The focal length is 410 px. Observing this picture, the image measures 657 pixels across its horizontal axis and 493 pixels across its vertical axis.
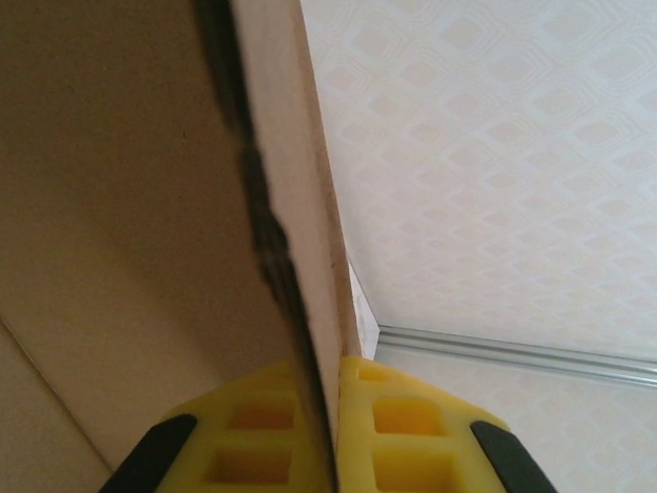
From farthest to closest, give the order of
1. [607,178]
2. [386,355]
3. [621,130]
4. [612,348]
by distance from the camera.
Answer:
[386,355]
[612,348]
[607,178]
[621,130]

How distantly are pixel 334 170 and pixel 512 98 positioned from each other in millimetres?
208

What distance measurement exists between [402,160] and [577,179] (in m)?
0.167

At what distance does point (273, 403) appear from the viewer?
0.071 meters

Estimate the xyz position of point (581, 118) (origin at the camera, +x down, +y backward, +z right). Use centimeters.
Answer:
(-10.5, -33.2, 20.7)

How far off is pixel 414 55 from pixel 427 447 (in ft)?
1.093

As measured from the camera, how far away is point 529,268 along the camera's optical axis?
529 mm

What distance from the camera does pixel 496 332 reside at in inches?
28.35

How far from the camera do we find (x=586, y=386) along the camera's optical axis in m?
0.692

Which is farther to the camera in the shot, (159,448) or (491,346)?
(491,346)

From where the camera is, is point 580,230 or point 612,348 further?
point 612,348

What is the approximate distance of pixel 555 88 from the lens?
1.043ft

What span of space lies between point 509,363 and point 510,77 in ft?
1.878

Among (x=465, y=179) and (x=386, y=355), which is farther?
(x=386, y=355)

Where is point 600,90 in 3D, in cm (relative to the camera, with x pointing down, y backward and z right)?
(-11.8, -30.9, 20.7)

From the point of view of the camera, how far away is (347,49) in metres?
0.345

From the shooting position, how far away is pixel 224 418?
0.211ft

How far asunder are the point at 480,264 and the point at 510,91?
27.2 centimetres

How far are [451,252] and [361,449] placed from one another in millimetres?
520

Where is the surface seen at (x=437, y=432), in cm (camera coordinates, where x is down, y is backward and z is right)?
(2.9, -6.3, 1.7)

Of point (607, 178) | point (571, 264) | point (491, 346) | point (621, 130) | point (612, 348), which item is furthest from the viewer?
point (491, 346)

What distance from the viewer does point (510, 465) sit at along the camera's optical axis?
5.4cm

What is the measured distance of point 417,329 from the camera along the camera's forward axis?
0.803 metres
